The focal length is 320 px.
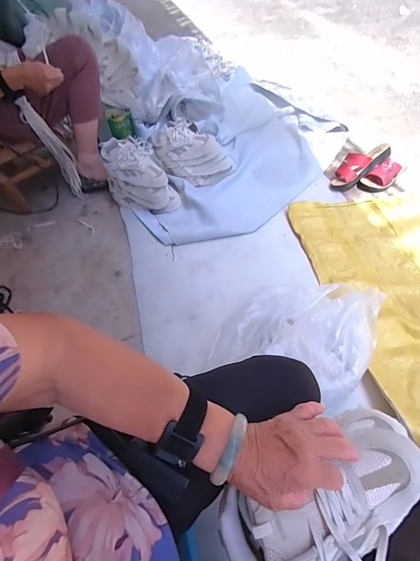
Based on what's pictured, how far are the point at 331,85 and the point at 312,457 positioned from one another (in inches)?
71.09

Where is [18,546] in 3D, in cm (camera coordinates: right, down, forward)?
(-10.5, 14.6, 17.9)

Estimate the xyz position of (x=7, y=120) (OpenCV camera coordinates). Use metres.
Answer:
(-0.638, -0.506, 1.028)

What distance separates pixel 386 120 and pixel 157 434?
1.639 metres

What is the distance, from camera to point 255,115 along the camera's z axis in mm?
1411

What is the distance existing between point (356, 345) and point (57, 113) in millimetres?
1210

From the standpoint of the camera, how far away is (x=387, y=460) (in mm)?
336

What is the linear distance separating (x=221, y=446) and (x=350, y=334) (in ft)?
1.636

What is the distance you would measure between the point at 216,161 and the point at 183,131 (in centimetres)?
15.9

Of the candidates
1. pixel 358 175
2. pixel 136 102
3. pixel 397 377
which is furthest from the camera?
pixel 136 102

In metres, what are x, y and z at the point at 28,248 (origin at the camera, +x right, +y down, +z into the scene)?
(-0.661, -0.118, 1.187)

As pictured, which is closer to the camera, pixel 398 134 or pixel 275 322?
pixel 275 322

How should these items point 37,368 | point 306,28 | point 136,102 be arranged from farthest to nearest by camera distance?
point 306,28, point 136,102, point 37,368

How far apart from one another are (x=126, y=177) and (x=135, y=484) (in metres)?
0.965

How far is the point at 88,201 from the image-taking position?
1.281 meters

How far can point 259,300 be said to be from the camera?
758 millimetres

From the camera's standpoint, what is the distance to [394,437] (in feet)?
1.159

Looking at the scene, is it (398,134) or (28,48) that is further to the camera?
(398,134)

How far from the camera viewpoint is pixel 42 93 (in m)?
0.961

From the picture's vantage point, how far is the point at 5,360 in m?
0.227

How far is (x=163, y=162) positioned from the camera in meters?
1.172

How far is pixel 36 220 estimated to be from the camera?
1.263 m

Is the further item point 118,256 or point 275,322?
point 118,256
